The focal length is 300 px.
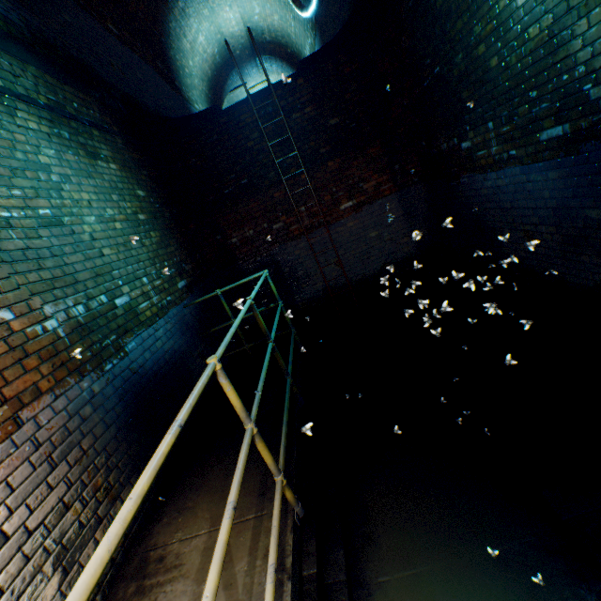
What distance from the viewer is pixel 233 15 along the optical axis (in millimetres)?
10633

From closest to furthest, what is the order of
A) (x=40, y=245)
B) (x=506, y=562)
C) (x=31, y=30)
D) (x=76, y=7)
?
(x=506, y=562) < (x=40, y=245) < (x=31, y=30) < (x=76, y=7)

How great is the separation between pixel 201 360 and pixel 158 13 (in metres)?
9.86

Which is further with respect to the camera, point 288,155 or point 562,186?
point 288,155

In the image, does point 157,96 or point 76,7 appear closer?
point 76,7

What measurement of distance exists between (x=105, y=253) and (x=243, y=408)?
2.66 m

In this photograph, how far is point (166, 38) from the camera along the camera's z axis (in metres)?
8.91

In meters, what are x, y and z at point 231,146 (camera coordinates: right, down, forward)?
(-1.33, -2.98, 5.79)

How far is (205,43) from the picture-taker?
11.1 m

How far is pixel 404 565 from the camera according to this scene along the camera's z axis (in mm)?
2389

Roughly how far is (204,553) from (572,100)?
446 cm

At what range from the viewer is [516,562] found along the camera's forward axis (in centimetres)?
213

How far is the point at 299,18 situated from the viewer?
9.93m

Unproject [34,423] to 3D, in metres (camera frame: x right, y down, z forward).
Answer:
(-1.81, 0.83, 2.04)

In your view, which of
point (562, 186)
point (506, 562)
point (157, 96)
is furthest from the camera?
point (157, 96)

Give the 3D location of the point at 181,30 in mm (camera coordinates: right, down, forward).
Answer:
(-3789, -8612, 9586)

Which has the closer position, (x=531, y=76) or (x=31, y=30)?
(x=531, y=76)

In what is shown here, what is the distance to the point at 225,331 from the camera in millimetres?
5707

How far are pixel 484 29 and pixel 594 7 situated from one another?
1235mm

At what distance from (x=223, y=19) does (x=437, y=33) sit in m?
10.5

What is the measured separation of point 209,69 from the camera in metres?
12.4

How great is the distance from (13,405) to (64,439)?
43 cm

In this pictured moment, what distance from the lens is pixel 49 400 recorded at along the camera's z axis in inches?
86.2
